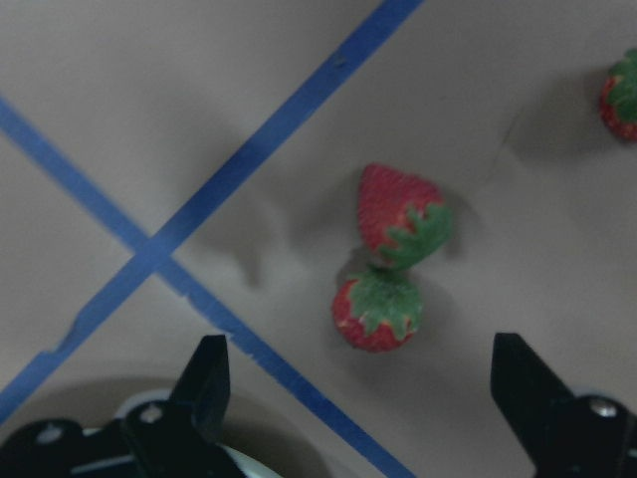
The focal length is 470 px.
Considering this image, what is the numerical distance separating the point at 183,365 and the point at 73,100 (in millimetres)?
111

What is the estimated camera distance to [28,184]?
0.172m

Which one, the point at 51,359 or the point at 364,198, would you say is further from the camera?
the point at 51,359

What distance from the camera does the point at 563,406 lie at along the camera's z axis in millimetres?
109

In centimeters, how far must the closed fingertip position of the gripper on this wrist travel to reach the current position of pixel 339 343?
3.6

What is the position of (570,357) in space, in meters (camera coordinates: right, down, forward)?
(0.106, 0.052, 0.201)

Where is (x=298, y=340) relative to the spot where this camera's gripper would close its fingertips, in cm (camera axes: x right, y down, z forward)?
(-2.3, 0.4, 3.4)

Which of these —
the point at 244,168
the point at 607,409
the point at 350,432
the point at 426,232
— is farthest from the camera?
the point at 350,432

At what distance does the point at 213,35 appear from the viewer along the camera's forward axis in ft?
0.527

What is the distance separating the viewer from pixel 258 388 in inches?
7.81

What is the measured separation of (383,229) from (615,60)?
10.6 cm

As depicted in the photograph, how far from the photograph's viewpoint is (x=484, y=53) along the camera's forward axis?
0.166 m

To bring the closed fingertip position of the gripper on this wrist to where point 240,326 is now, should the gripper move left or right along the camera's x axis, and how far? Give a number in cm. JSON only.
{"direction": "left", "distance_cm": 4.7}

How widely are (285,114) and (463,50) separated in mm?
67

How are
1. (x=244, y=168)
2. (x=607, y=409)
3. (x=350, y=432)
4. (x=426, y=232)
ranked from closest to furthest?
(x=607, y=409) → (x=426, y=232) → (x=244, y=168) → (x=350, y=432)

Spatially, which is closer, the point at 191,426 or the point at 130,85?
the point at 191,426

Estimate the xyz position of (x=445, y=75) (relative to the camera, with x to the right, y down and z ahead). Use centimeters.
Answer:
(4.3, -5.8, 16.7)

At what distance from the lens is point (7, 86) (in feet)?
0.533

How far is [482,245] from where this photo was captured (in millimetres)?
185

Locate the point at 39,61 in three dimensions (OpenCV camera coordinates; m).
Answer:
(-0.099, -0.061, 0.160)

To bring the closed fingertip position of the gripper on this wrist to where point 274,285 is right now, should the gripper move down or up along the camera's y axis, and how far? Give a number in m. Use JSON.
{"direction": "up", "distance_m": 0.019}

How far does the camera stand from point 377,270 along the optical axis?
173 millimetres

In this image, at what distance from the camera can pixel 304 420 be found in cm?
20.3

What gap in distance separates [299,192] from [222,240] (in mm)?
35

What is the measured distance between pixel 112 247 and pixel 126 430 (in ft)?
0.325

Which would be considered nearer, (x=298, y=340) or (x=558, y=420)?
(x=558, y=420)

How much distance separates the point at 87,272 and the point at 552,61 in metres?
0.192
